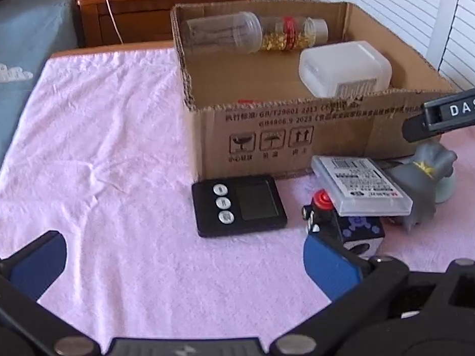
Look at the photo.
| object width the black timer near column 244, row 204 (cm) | 6.7 |
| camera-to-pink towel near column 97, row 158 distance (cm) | 34.2 |
